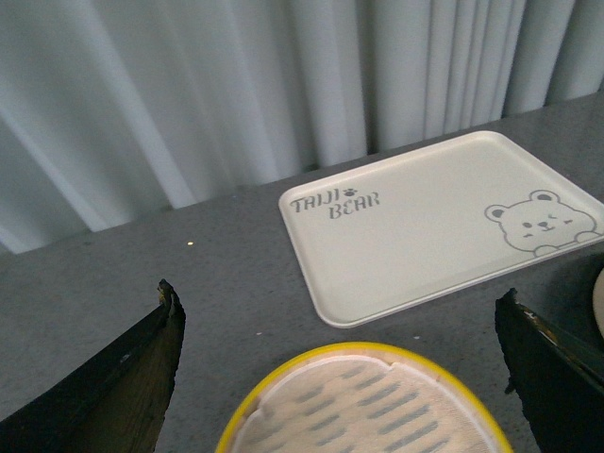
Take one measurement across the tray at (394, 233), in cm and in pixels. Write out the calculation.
Real size: about 39.3 cm
Opposite edges: (300, 265), (562, 176)
Size in the image = sqrt((562 - 300)^2 + (265 - 176)^2) = 277 px
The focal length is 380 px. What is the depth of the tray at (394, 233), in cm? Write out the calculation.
Distance from the camera = focal length * real size / size in the image = 380 * 39.3 / 277 = 53.9 cm
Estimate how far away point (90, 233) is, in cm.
64.9
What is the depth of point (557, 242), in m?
0.455
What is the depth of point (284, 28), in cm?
52.3
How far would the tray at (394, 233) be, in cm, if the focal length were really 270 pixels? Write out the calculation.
Distance from the camera = focal length * real size / size in the image = 270 * 39.3 / 277 = 38.3 cm
